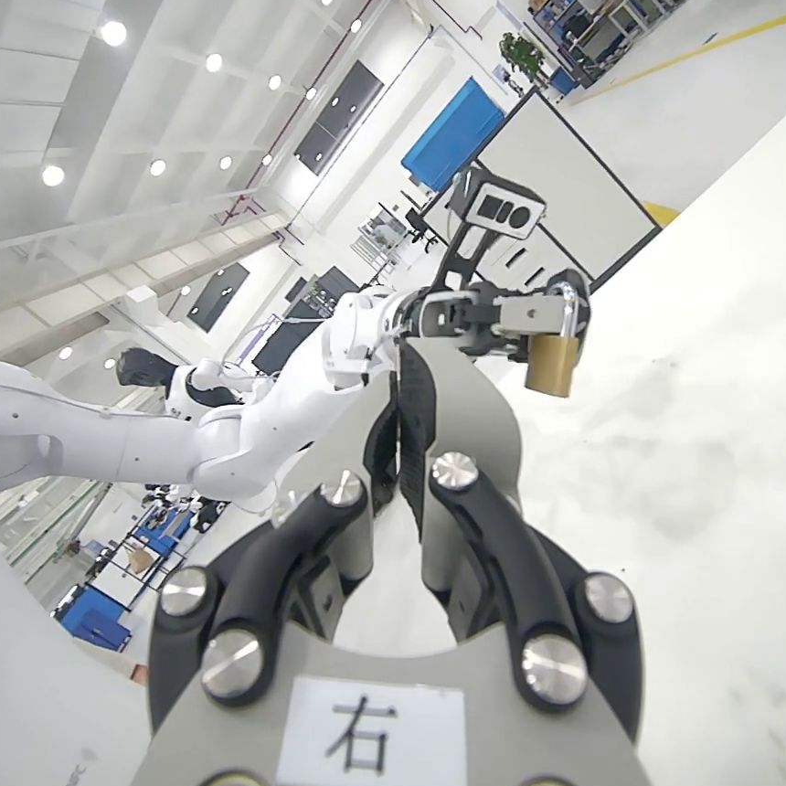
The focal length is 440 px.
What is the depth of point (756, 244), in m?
0.379
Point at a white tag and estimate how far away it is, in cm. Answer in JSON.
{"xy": [351, 737], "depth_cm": 5.3}
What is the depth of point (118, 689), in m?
0.369
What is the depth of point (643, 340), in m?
0.431
